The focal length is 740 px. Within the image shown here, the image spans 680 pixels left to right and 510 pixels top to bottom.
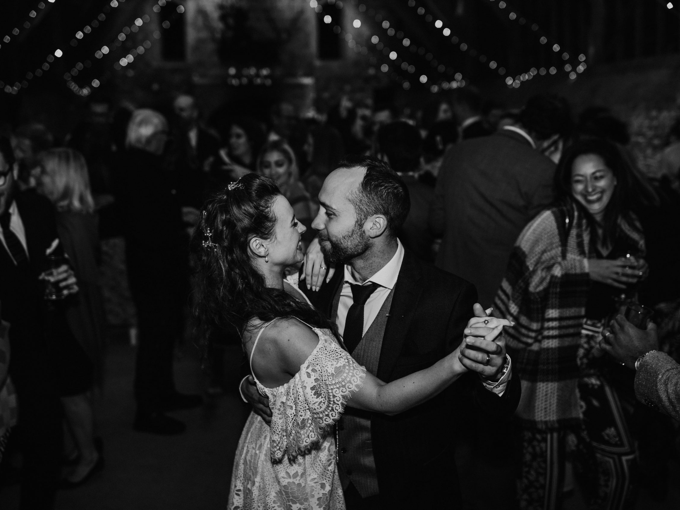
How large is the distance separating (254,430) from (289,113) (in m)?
5.43

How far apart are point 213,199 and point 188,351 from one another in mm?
4009

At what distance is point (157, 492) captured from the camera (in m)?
3.49

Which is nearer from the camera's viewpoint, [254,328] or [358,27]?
[254,328]

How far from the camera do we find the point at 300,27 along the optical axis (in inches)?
725

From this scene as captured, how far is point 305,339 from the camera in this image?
1.74m

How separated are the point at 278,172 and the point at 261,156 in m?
0.16

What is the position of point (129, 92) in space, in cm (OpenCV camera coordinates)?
(-509, -394, 1778)

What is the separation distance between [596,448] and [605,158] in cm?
109

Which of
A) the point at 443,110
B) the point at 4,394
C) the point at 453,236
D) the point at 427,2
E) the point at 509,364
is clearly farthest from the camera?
the point at 427,2

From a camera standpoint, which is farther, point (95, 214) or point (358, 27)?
point (358, 27)

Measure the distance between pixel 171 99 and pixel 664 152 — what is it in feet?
41.8

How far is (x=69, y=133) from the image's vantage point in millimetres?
6907

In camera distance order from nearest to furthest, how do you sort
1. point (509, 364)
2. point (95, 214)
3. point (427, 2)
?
point (509, 364) → point (95, 214) → point (427, 2)

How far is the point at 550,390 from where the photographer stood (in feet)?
8.80

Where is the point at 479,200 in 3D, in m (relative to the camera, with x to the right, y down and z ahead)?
(0.64, -0.25, 3.40)

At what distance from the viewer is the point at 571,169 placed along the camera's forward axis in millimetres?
2824

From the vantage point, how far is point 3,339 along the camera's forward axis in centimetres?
233

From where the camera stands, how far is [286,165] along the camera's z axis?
13.5 ft

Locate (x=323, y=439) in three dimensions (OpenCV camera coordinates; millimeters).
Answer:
(-44, 477, 1905)

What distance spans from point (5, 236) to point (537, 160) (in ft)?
7.38

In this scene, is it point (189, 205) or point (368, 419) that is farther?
point (189, 205)

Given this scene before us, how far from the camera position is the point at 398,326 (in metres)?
1.95
